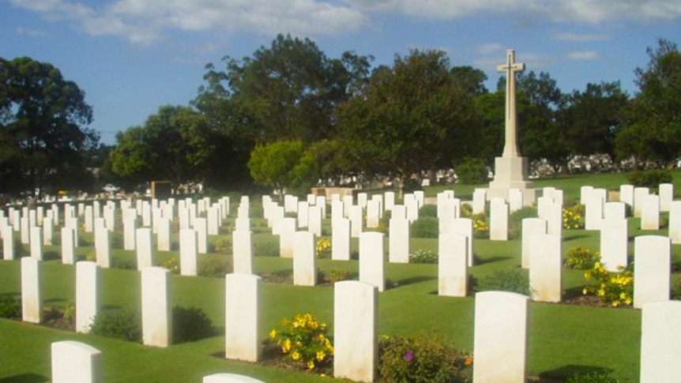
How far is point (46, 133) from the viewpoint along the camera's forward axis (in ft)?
166

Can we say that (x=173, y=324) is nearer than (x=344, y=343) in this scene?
No

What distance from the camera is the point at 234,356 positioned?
854cm

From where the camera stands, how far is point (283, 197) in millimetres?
38438

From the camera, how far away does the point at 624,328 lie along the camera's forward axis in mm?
8930

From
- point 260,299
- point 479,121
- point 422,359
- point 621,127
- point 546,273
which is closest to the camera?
point 422,359

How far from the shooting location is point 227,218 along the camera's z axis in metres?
28.5

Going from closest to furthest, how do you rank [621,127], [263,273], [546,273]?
[546,273]
[263,273]
[621,127]

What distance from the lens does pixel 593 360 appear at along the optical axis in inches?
302

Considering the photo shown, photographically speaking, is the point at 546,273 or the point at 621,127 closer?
the point at 546,273

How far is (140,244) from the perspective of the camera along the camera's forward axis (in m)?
15.6

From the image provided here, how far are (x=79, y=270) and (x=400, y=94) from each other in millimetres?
27612

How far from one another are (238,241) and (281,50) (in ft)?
172

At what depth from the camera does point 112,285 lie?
14.0 m

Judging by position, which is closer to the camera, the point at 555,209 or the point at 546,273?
the point at 546,273

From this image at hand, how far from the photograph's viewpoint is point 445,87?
3756 centimetres

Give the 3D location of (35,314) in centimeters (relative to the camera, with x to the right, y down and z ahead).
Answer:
(-465, 188, 1141)

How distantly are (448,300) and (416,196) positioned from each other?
51.8 ft

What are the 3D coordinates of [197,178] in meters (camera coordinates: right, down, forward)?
(-9.75, -0.86, 50.94)

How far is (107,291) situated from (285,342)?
6.29m

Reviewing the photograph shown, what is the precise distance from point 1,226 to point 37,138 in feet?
97.7

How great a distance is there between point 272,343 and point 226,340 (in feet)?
2.23

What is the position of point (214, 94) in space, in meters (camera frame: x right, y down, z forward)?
(-10.48, -8.08, 62.28)
